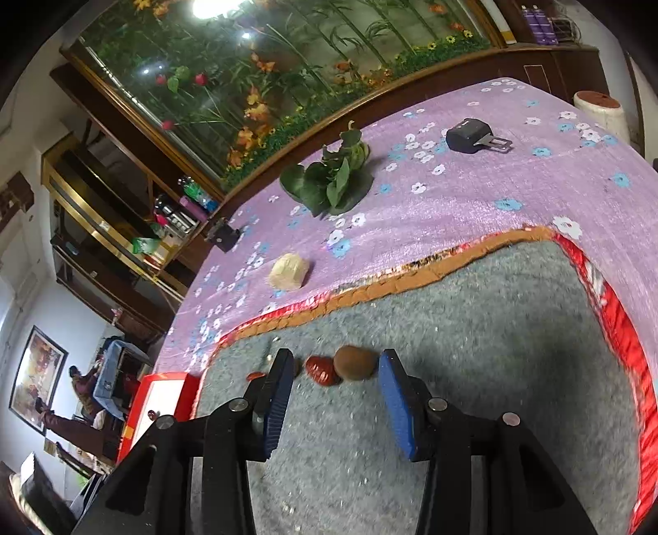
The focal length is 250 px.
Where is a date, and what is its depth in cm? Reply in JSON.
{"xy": [322, 369], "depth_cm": 17.2}
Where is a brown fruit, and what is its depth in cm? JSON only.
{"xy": [355, 362], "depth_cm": 15.3}
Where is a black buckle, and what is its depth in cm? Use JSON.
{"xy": [473, 136], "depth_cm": 21.8}
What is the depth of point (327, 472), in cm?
13.6
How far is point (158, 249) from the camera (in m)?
1.75
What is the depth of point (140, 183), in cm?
168.2
